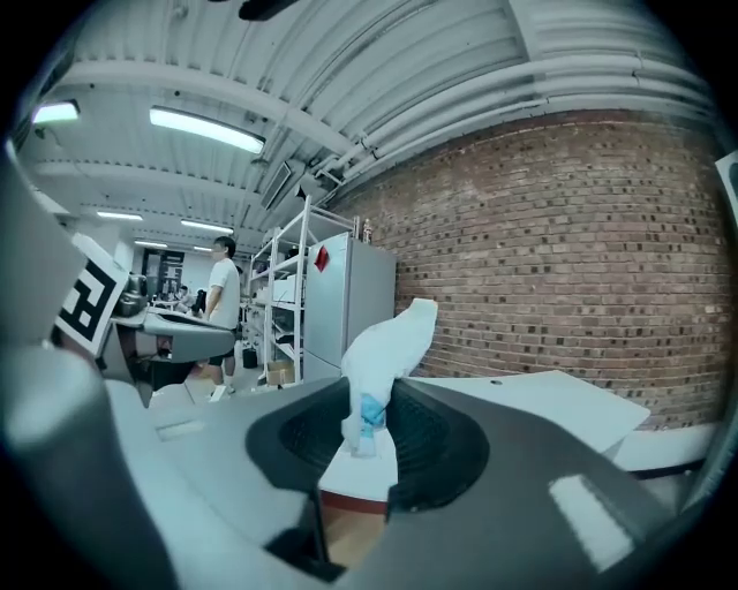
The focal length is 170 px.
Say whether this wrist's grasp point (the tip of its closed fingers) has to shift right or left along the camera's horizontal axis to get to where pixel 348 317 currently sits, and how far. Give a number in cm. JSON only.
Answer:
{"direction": "left", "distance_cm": 12.5}

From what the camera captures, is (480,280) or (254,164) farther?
(254,164)

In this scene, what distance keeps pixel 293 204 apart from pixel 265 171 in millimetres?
680

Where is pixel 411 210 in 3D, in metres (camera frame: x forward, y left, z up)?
(1.410, -0.351, 0.710)

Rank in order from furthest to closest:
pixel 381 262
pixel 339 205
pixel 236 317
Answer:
pixel 339 205 > pixel 236 317 > pixel 381 262

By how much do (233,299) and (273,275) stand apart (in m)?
0.669

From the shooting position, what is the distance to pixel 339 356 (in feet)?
3.288

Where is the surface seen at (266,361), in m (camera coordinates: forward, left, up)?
(1.753, 1.187, -0.795)

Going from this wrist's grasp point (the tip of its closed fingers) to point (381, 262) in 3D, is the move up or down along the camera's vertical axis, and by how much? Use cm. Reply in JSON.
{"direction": "up", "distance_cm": 27.5}

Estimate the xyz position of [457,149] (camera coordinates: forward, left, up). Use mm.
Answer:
(1102, -709, 1171)

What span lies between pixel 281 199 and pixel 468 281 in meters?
2.839

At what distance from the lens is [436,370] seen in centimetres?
117.1

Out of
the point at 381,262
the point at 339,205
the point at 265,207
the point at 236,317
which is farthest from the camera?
the point at 265,207

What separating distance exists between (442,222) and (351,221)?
936 millimetres

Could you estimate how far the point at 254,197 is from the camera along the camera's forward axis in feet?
8.756

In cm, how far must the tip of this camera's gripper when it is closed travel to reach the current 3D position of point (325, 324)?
106.3

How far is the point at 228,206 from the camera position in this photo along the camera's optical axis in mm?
2970

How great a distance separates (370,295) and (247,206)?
3627 millimetres

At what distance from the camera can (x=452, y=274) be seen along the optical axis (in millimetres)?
1144

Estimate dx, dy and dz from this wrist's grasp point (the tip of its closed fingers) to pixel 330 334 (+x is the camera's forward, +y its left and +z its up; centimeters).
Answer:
(97.0, 24.9, -21.9)

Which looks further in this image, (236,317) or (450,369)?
(236,317)

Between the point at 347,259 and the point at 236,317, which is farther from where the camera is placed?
the point at 236,317

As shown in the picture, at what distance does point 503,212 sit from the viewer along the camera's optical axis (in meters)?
0.904

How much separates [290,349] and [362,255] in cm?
109.1

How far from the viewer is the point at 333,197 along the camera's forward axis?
2277 millimetres

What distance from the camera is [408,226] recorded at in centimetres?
141.8

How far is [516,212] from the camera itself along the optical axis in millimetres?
847
